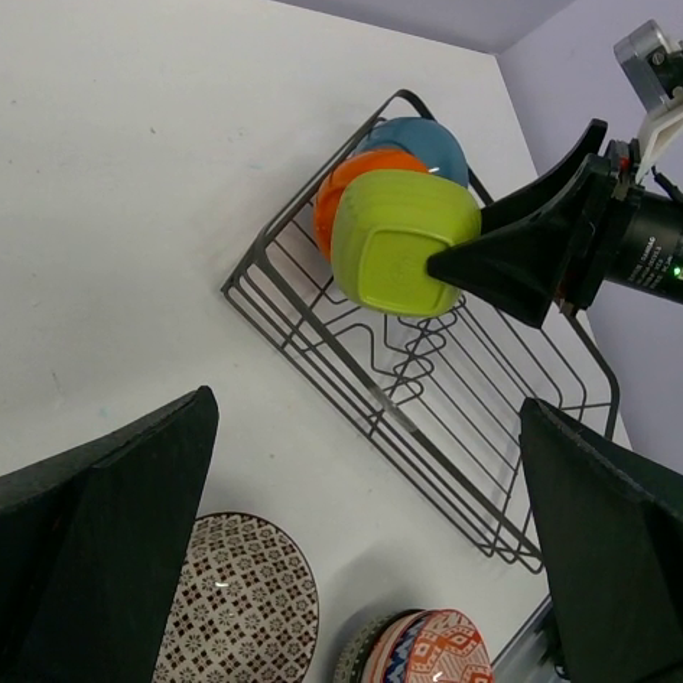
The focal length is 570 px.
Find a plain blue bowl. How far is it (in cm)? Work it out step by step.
Position in the image: (422, 137)
Edge pixels: (372, 129), (465, 158)
Size in pixels = √((465 − 372)² + (158 − 129)²) = 97 px
Actual size ≈ 8.2 cm
Distance from the camera = focal length × actual size ÷ size in pixels = 570 × 8.2 ÷ 97 = 48.2 cm
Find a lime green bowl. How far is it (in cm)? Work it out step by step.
Position in the image: (399, 217)
Edge pixels: (379, 309), (424, 173)
Size in pixels = √((424 − 379)² + (309 − 173)²) = 143 px
Actual size ≈ 9.3 cm
Distance from the camera = focal length × actual size ÷ size in pixels = 570 × 9.3 ÷ 143 = 37.1 cm
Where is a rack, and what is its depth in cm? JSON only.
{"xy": [435, 390], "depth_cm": 58.7}
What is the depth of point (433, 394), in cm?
58.4
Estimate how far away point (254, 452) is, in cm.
43.3
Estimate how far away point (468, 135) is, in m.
0.753
